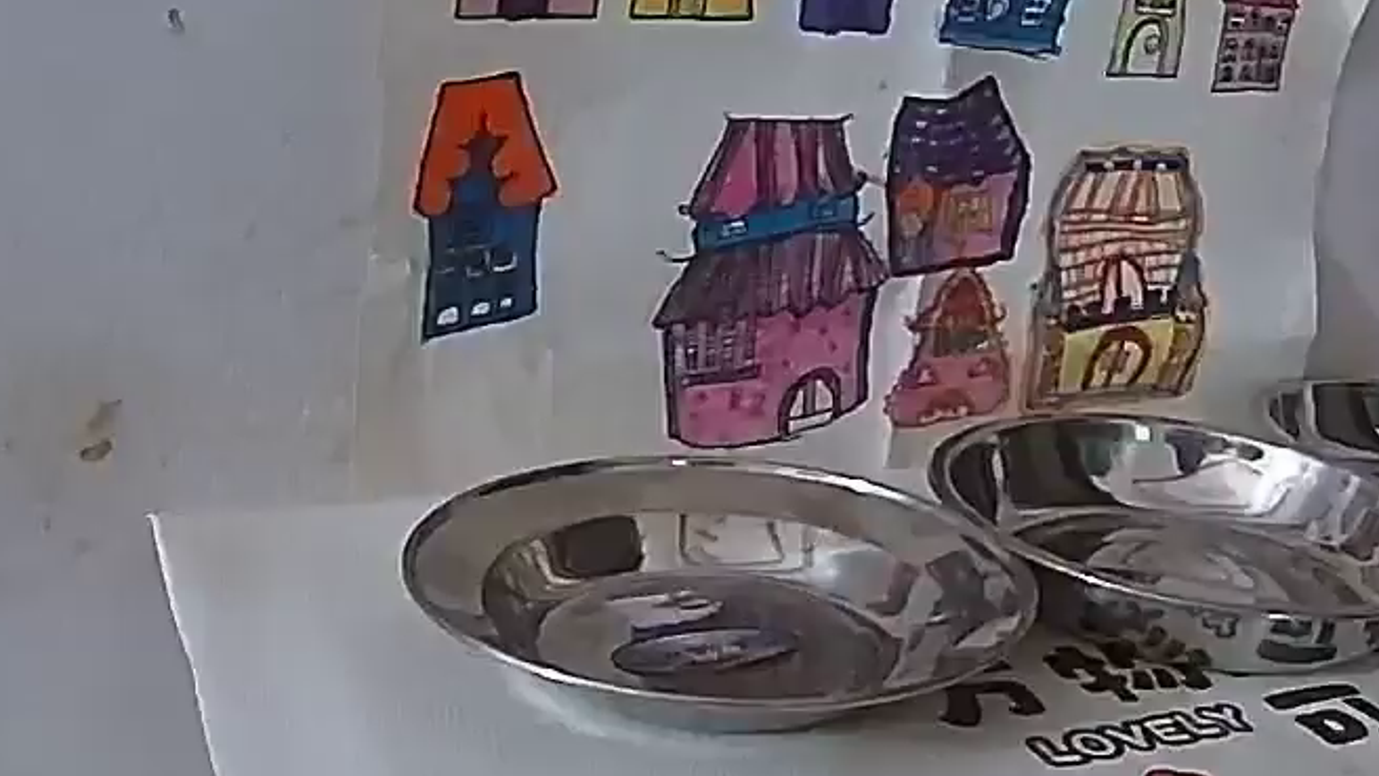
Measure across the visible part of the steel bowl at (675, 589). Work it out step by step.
Actual size ≈ 15.3 cm
Edge pixels: (410, 594), (1035, 594)
Size in pixels = 1035 - 410 = 625 px
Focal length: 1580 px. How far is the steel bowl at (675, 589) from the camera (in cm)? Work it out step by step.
Distance from the camera = focal length · actual size / size in pixels = 1580 · 15.3 / 625 = 38.7 cm
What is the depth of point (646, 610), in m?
0.417
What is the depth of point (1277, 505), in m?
0.483
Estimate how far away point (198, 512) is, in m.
0.451
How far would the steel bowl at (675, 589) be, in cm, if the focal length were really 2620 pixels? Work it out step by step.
Distance from the camera = focal length · actual size / size in pixels = 2620 · 15.3 / 625 = 64.1 cm
